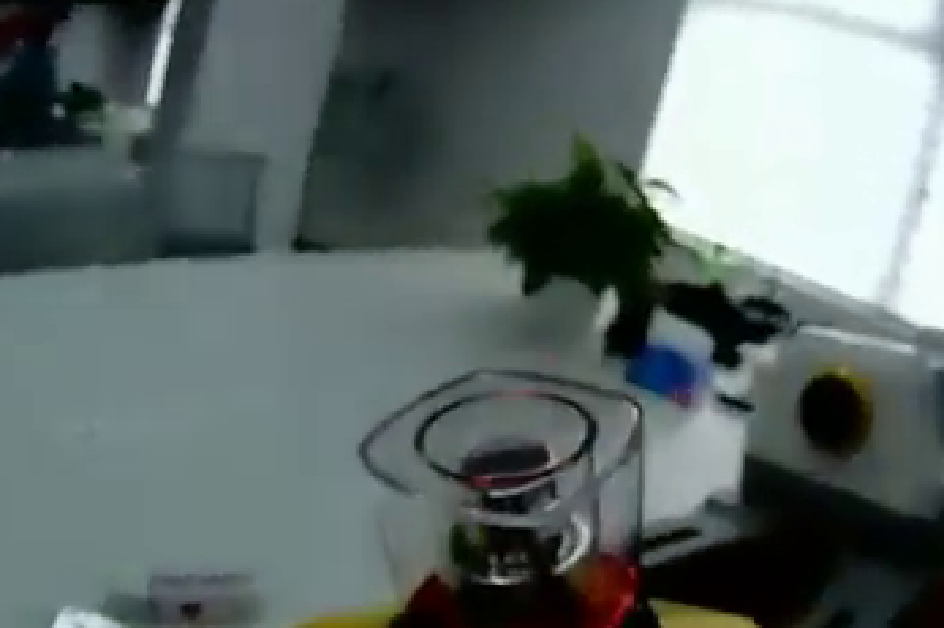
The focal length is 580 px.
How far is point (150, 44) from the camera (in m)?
4.001
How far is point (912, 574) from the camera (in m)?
0.129
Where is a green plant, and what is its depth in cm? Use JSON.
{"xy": [591, 229], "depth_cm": 98.3}
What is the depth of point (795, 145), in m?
1.947
